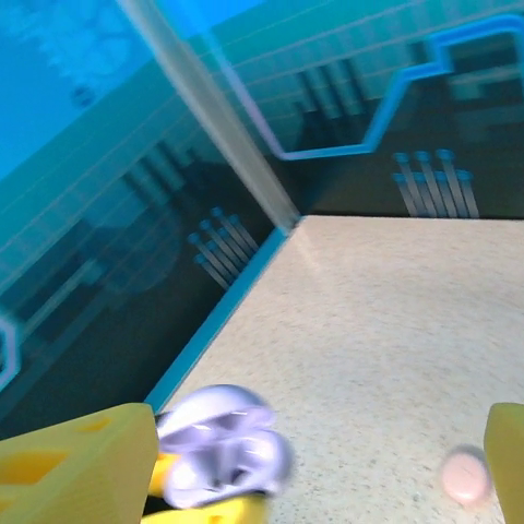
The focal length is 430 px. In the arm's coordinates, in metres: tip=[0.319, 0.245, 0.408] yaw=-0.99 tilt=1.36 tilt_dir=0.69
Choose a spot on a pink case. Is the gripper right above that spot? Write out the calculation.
Pink case: at (465, 477)
Going straight down, the gripper lands: below the image
Gap right in the image ≈ -0.024 m
Gap up in the image ≈ 0.139 m
Image right, in the arm's axes = (cos(yaw), sin(yaw)) = (cos(-0.99), sin(-0.99)) = (0.549, -0.836)
Image up, in the arm's axes = (-sin(yaw), cos(yaw)) = (0.836, 0.549)
Move = gap right × image right + gap up × image up = -0.024 × (0.549, -0.836) + 0.139 × (0.836, 0.549) = (0.103, 0.096) m
New position = tip + move = (0.319, 0.245) + (0.103, 0.096) = (0.422, 0.341) m
Distance to move = √(0.103² + 0.096²) = 0.141 m
Lined up (within 0.02 m)? 0.141 ≥ 0.02, so no
